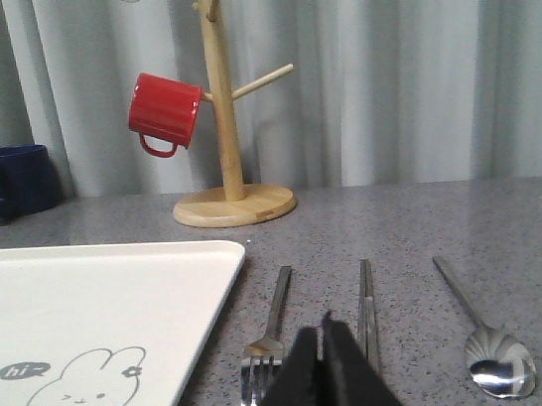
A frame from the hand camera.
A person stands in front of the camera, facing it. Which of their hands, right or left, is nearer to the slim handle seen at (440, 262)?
left
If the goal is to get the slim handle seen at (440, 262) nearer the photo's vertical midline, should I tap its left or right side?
right
